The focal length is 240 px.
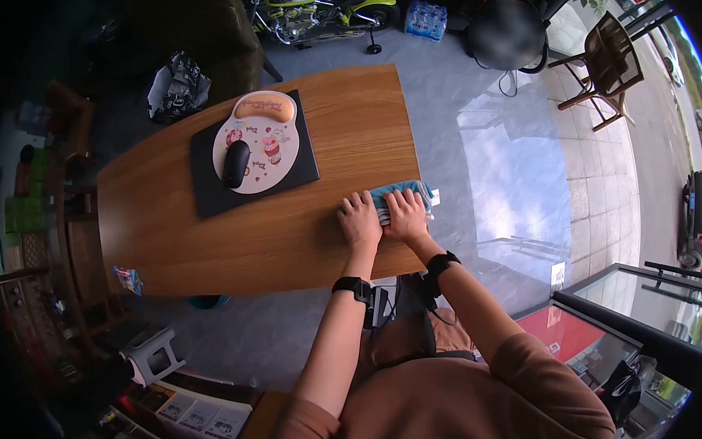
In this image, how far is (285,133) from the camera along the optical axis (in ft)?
1.640

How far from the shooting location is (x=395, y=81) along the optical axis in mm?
491

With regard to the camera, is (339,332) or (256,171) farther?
(256,171)

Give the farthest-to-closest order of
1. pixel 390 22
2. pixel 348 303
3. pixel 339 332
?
pixel 390 22 > pixel 348 303 > pixel 339 332

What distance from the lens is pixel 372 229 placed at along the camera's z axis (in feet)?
1.467

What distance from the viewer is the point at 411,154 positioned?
50.8cm

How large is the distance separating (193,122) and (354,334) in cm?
63.6

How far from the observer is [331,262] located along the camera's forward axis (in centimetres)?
53.3

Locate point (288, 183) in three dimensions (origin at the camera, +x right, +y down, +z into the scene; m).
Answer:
(-0.135, -0.076, 0.506)

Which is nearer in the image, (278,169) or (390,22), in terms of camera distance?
(278,169)

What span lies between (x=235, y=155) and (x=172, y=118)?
1.998 ft

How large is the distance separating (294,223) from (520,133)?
143.6 centimetres

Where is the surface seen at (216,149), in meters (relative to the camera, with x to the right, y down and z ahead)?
(-0.327, -0.169, 0.510)

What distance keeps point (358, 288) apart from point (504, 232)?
121.1cm

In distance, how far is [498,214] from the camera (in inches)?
47.22

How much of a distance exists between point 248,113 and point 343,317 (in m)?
0.478

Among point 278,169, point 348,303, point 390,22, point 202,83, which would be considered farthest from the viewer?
point 390,22

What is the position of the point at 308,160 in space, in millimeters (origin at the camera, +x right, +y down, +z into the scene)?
(-90, -126, 503)

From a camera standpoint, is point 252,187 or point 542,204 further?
point 542,204

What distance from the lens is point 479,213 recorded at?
1.192 meters

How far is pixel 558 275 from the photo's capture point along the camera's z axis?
1.179 m

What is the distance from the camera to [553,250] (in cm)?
120.3

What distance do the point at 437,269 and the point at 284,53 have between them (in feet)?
4.719
